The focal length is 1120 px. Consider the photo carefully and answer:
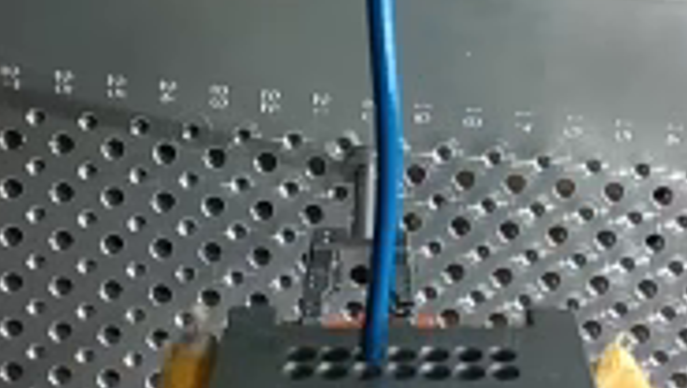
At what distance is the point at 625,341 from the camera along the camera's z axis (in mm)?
466

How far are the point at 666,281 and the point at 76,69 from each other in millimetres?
251

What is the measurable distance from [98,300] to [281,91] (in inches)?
4.58

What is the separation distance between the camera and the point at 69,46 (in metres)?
0.437

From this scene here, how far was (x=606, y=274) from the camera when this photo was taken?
0.457 m

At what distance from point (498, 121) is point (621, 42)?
0.056 metres

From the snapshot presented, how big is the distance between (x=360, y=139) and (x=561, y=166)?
81mm

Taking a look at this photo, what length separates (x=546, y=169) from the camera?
1.463 feet

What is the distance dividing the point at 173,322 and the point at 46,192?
74 mm

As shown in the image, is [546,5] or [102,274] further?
[102,274]

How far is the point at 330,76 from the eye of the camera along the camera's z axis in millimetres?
438

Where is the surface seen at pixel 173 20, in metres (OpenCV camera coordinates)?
(-0.065, -0.066, 0.433)

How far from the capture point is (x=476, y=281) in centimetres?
45.9

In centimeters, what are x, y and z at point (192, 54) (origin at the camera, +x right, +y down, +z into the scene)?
(-5.8, -5.4, 43.7)

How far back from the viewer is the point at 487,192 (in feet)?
1.473

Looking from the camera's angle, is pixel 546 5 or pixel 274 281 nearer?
pixel 546 5

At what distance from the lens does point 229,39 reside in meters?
0.435

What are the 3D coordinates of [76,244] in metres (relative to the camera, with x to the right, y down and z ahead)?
(-0.108, 0.021, 0.459)

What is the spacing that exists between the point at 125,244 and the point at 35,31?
90mm

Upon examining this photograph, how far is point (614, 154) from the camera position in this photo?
0.444 m
